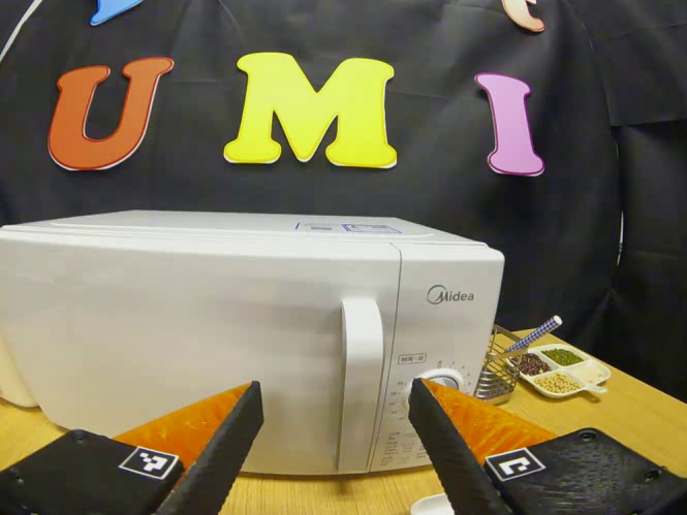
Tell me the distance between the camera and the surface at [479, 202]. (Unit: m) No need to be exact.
0.65 meters
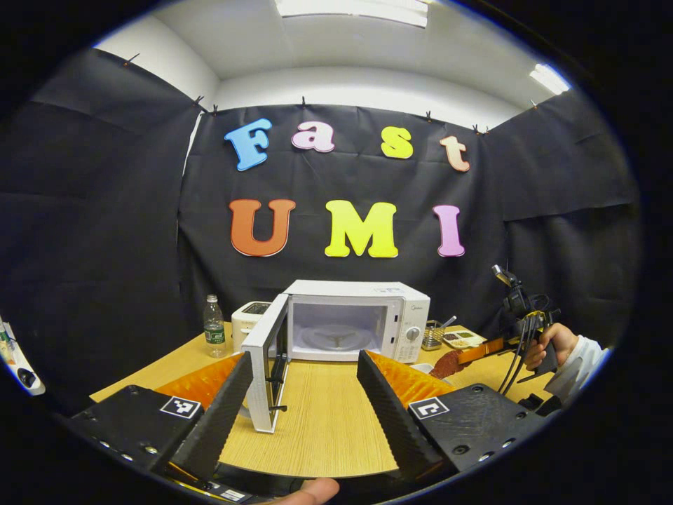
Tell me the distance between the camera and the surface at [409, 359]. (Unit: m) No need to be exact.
0.55 meters
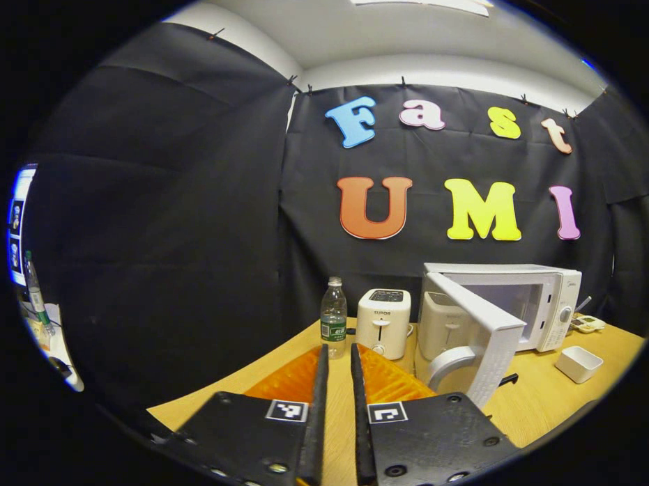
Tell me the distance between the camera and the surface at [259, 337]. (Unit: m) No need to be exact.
0.80 meters
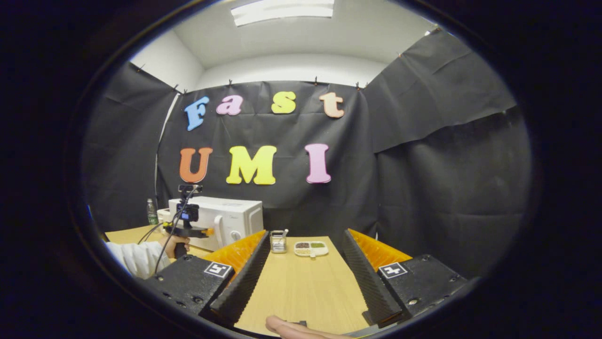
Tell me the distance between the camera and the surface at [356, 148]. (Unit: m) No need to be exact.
1.03 meters
